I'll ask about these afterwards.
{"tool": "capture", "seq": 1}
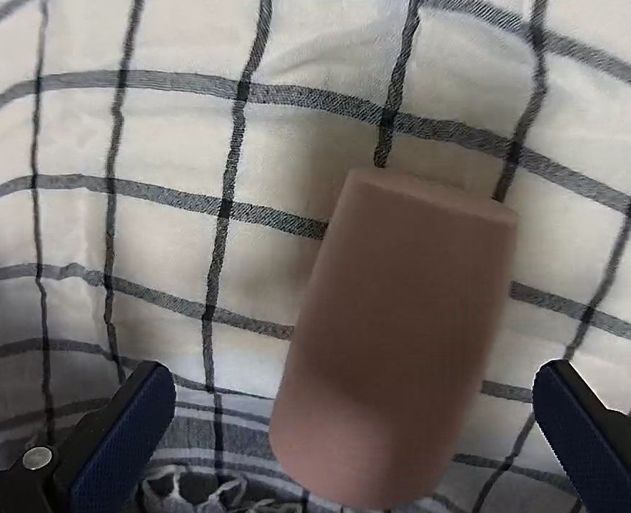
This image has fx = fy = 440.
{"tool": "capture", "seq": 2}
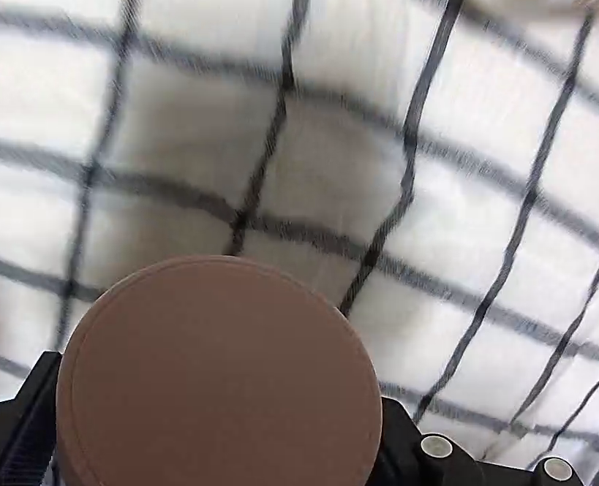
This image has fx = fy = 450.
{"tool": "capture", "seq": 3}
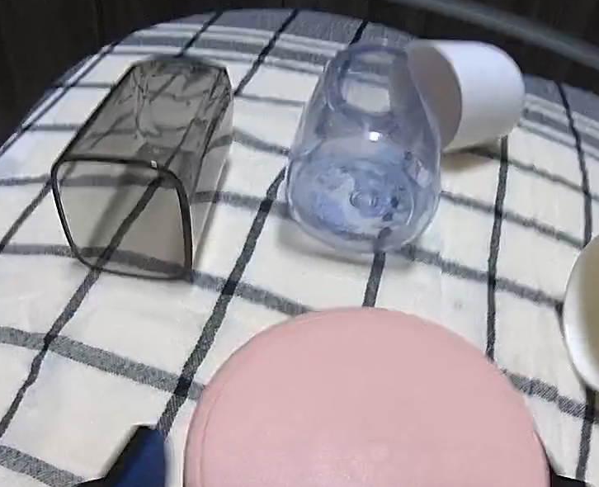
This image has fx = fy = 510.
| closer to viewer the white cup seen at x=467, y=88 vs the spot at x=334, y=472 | the spot at x=334, y=472 |
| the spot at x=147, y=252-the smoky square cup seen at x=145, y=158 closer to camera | the smoky square cup seen at x=145, y=158 |
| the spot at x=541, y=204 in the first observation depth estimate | 0.156 m |
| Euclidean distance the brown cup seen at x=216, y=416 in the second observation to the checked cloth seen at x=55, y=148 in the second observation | 0.128 m |
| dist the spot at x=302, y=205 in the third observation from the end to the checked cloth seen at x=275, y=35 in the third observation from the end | 0.070 m |
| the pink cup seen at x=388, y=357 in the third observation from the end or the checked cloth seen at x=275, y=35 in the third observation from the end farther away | the checked cloth |
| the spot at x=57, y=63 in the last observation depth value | 0.833 m |
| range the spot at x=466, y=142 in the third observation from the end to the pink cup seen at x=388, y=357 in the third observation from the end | 0.087 m |
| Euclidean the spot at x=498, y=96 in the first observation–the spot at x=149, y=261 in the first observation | 0.172 m |
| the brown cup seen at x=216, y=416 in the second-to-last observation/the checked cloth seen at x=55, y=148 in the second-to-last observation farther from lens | the checked cloth |
